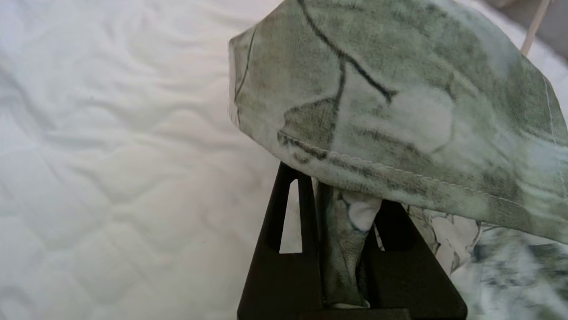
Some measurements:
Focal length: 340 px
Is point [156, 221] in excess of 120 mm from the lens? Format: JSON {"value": true}
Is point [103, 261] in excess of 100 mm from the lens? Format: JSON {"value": true}
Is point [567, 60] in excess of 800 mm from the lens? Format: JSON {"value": false}
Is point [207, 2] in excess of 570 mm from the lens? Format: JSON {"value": false}
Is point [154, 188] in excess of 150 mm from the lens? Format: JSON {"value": true}
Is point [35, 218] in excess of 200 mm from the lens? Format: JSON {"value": true}
